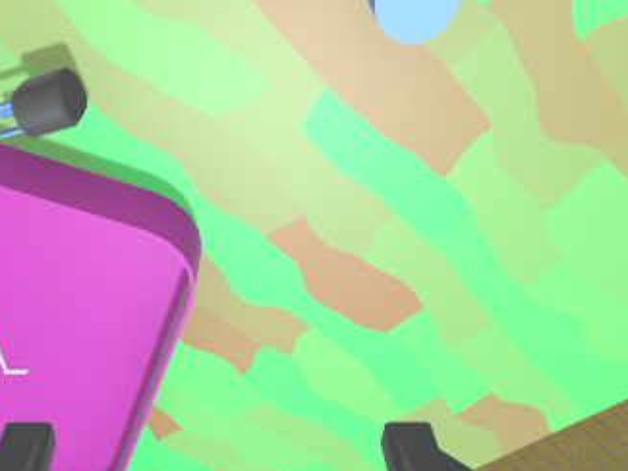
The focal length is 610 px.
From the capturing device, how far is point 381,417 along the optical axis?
1.442 ft

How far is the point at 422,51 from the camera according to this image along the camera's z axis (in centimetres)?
29.5

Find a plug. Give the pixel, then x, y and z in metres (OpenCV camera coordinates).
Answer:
[43,105], at (-0.121, -0.058, 0.260)

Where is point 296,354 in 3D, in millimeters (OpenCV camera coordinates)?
(-13, 79, 400)

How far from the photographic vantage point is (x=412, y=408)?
1.426 feet

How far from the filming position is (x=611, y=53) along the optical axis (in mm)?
303

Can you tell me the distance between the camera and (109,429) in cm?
43.0

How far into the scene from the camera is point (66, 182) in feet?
0.982

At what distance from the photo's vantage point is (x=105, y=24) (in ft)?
0.904

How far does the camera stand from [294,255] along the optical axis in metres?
0.355

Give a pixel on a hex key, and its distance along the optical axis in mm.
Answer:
(0, 354), 380 mm
